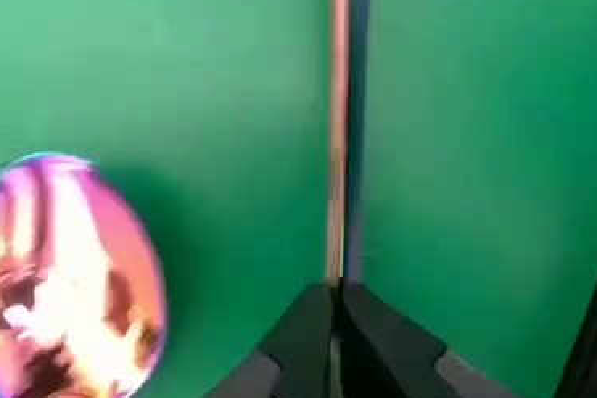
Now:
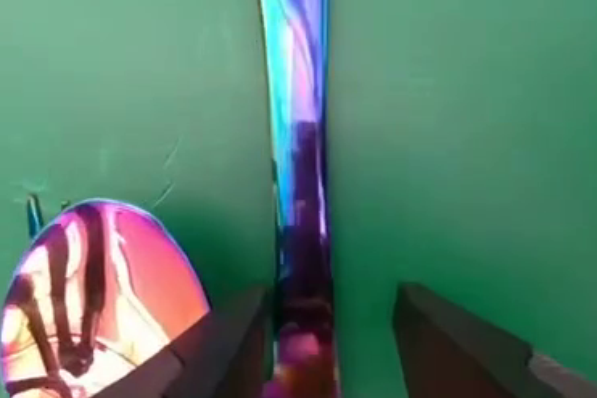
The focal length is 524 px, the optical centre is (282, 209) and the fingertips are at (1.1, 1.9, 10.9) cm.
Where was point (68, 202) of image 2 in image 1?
[8, 163]
